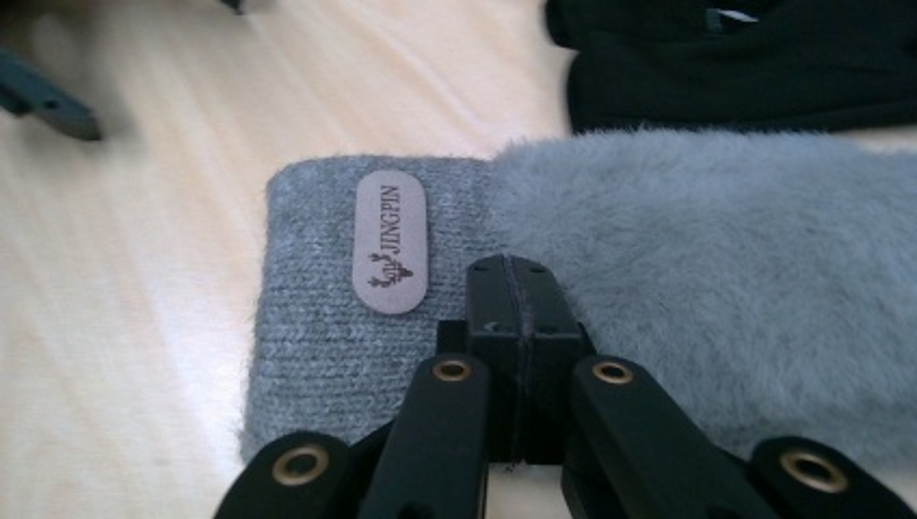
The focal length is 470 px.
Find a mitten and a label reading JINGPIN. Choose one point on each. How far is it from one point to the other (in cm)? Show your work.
Mitten: pixel (690, 282), depth ≈ 10.9 cm
Label reading JINGPIN: pixel (390, 241), depth ≈ 12.3 cm
Gap across the image ≈ 7.3 cm
Depth gap = 12.3 - 10.9 = 1.4 cm
Straight-line distance = √(gap across the image² + depth gap²) = √(7.3² + 1.4²) = 7.4 cm
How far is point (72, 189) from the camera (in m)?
0.168
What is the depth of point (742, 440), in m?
0.093
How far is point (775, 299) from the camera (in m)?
0.104
